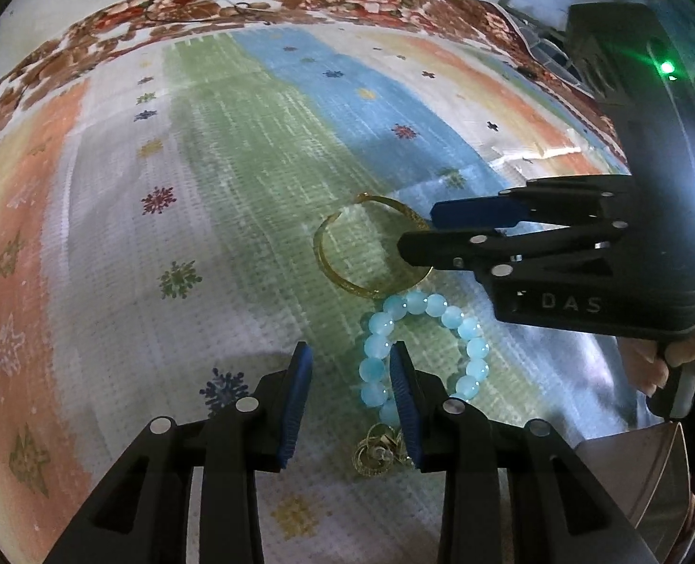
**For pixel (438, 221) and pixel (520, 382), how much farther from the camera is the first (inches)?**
1.4

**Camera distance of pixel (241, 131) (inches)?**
7.2

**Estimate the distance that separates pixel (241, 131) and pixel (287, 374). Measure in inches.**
6.9

